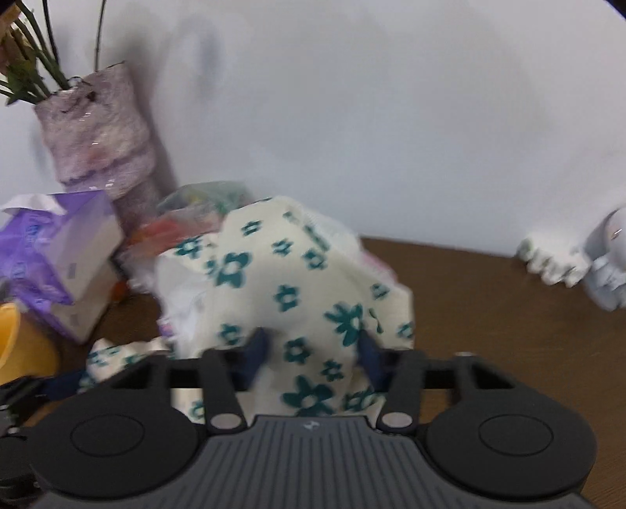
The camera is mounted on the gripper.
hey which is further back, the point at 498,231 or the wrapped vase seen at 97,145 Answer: point at 498,231
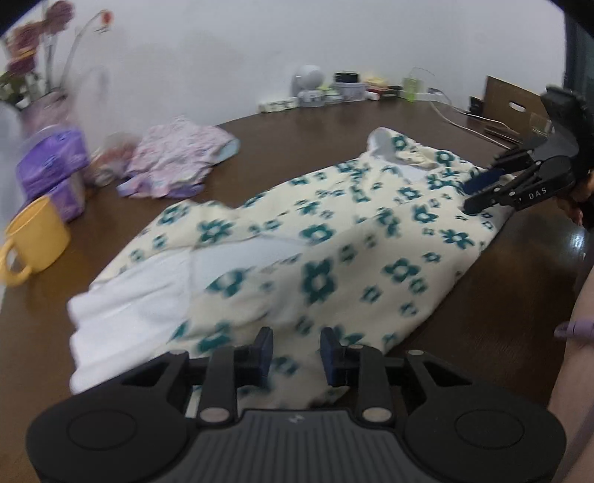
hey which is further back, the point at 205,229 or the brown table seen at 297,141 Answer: brown table seen at 297,141
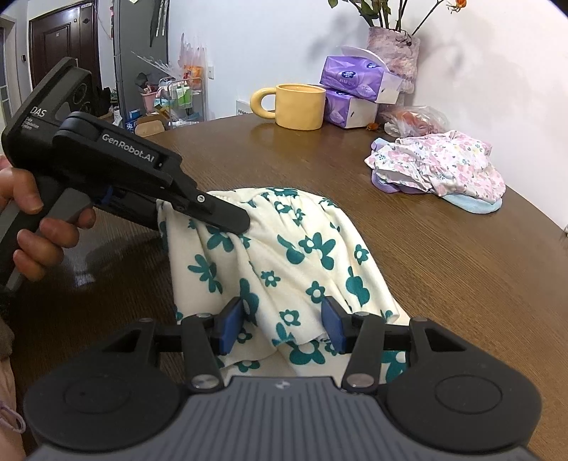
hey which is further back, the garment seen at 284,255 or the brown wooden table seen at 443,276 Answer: brown wooden table
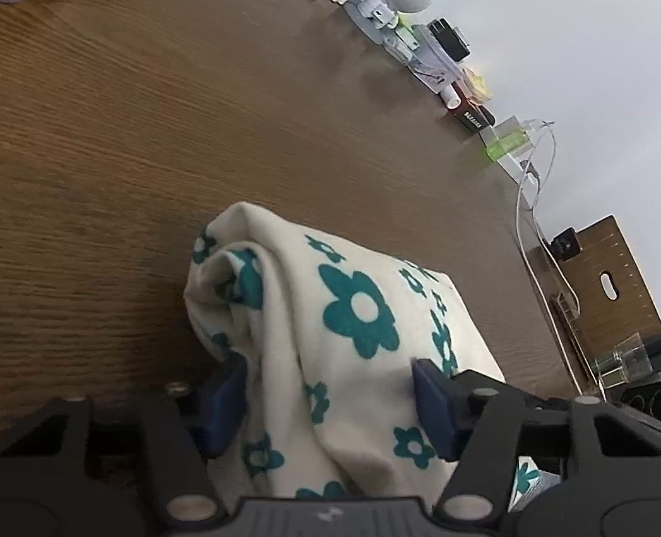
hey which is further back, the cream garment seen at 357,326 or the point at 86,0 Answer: point at 86,0
